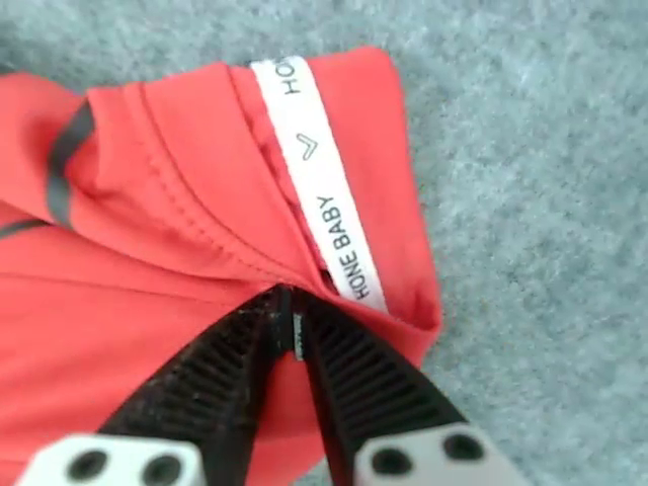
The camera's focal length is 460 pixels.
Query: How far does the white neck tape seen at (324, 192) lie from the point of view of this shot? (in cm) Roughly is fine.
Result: 11 cm
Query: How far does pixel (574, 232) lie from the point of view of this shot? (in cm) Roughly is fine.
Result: 12 cm
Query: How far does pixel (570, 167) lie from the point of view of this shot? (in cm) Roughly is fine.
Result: 12 cm
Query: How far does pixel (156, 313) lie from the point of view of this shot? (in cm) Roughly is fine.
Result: 12 cm
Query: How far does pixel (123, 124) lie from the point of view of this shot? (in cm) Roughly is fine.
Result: 10 cm
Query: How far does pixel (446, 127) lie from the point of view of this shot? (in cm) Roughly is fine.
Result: 11 cm
